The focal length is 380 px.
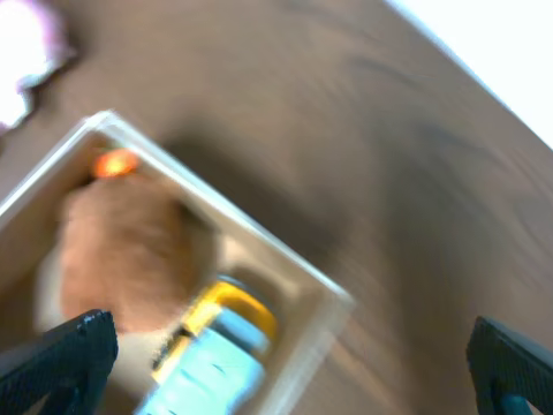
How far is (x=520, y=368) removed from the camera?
0.237ft

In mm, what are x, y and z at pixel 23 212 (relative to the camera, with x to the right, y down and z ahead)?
(-140, 3, 210)

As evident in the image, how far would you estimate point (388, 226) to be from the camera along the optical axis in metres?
0.362

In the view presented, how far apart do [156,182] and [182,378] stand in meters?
0.129

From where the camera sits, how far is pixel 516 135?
0.415 meters

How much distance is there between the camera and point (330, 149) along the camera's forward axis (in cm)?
36.3

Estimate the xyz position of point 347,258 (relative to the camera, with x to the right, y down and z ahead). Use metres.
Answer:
(0.066, 0.048, 0.347)

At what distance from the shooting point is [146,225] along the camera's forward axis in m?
0.241

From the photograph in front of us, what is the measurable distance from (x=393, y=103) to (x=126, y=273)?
30.7 cm

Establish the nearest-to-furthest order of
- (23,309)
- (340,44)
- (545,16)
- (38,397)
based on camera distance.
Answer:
(38,397) → (23,309) → (545,16) → (340,44)

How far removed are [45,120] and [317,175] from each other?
0.237m

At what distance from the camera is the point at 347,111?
37.4 cm

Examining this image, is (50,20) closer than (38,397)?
No

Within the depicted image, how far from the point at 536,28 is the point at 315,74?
200 mm

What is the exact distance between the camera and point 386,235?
359 millimetres

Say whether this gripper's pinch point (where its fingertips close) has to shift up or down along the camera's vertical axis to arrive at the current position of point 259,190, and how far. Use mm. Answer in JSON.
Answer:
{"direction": "up", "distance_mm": 50}

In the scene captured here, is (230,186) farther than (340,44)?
No

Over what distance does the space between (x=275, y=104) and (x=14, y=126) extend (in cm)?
22.0

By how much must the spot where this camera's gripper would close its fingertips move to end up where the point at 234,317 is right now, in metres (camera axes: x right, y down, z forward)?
(-0.030, 0.039, 0.157)

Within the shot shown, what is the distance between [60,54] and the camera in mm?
320

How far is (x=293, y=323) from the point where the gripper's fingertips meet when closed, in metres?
0.215

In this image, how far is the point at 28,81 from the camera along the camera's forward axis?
290 millimetres

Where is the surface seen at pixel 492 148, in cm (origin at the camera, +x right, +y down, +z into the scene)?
(24.0, -6.6, 40.5)

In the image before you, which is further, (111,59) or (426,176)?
(426,176)

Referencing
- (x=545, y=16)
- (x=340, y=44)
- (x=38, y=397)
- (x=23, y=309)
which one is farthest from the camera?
(x=340, y=44)

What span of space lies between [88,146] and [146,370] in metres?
0.176

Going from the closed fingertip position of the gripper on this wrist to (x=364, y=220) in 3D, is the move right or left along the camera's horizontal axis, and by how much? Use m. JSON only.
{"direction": "right", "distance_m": 0.082}
